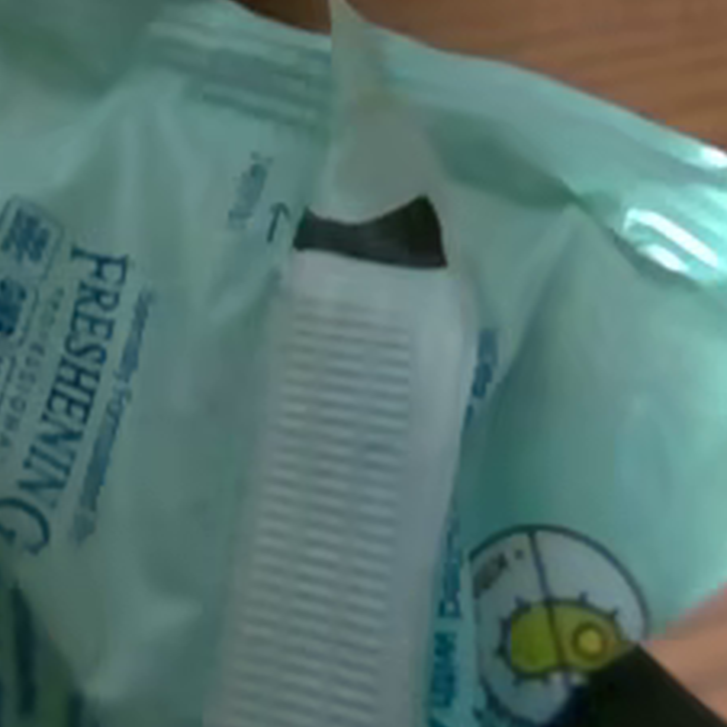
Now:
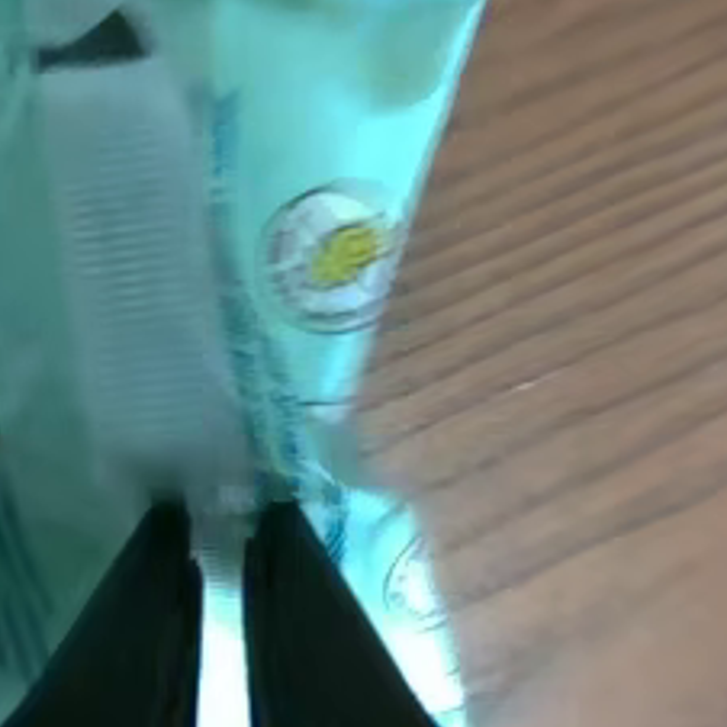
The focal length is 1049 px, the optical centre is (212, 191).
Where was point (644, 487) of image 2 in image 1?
[712, 655]
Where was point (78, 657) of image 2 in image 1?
on the gripper
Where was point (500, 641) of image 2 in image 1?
out of view
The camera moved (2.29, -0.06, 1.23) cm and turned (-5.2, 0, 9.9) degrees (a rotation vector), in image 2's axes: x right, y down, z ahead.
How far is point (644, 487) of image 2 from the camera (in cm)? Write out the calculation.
In image 1: (712, 655)
Lens distortion: small
Without the rotation = (712, 655) rotated by (5.2, 0, -9.9) degrees = (759, 457)
Shift in x = 759 - 644 = 115 px
Pixels from centre = 759 - 212 = 547 px
Depth = (focal length · move right - pixels from centre · move ahead) / shift = (1049 · 2.29 - 547 · 1.23) / 115 = (2402.21 - 672.81) / 115 = 1729.4 / 115 = 15.0 cm
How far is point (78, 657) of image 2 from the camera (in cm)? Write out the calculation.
In image 1: it moves with the camera, so can't triangulate
Depth by eye ≈ 6.6 cm
